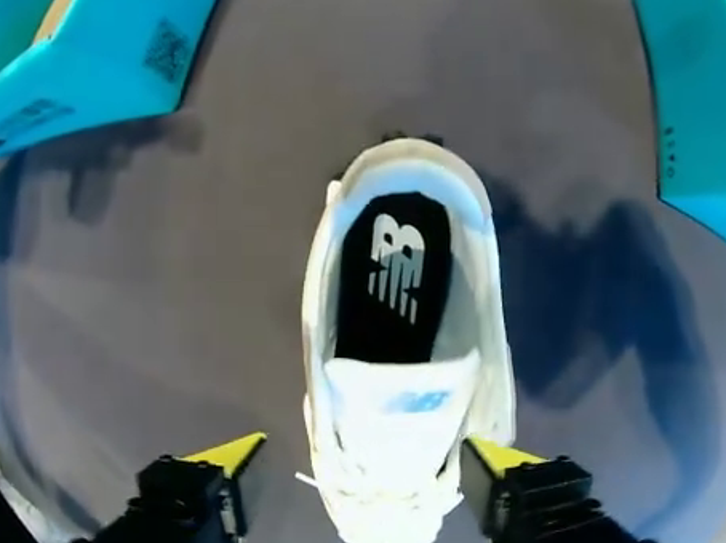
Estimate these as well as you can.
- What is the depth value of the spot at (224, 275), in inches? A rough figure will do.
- The camera is 9 inches from the spot at (224, 275).
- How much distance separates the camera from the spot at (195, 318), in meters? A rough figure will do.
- 0.24 meters, roughly.
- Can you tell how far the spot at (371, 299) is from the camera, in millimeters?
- Roughly 186 millimeters from the viewpoint.
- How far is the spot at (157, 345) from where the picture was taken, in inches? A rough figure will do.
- It's about 9 inches away.
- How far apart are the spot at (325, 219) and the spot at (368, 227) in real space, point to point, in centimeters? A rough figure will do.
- About 4 centimeters apart.
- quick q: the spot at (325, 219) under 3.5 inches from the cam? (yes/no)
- no
